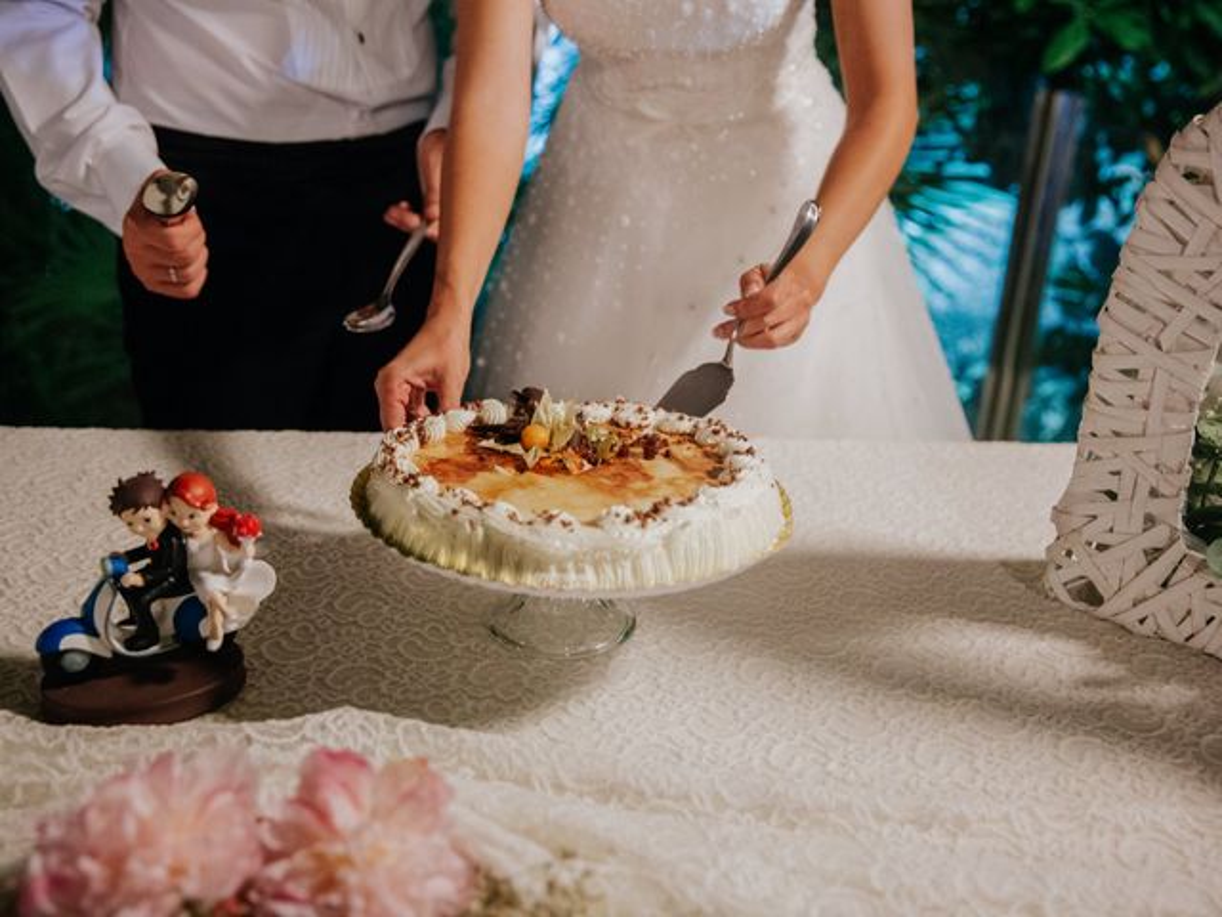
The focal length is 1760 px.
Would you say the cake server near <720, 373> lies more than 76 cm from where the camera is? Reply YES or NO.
YES.
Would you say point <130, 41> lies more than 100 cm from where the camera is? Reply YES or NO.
YES.
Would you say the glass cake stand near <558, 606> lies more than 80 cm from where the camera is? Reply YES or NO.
YES.
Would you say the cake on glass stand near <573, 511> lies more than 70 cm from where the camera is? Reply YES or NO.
YES.
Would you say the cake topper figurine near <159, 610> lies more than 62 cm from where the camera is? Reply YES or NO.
YES.
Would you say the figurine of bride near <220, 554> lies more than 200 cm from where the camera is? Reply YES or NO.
NO.
